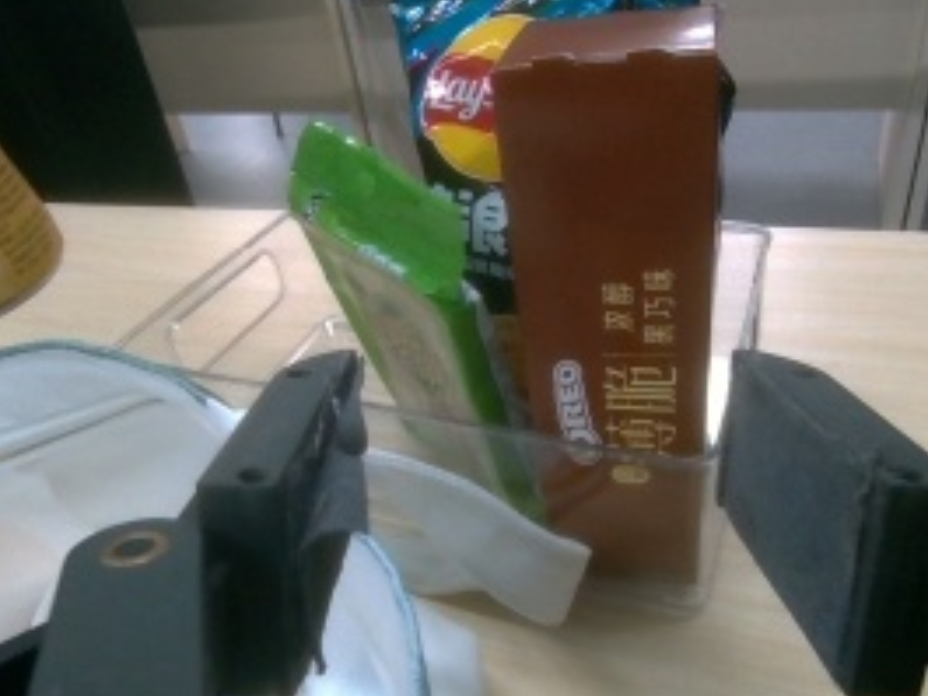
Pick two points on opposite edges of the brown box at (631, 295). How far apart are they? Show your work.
Actual size: about 5.1 cm
Opposite edges: (520, 295), (712, 295)
Size in pixels = 712 - 520 = 192 px
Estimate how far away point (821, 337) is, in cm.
39.7
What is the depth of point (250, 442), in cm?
7.8
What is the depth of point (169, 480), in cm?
26.6
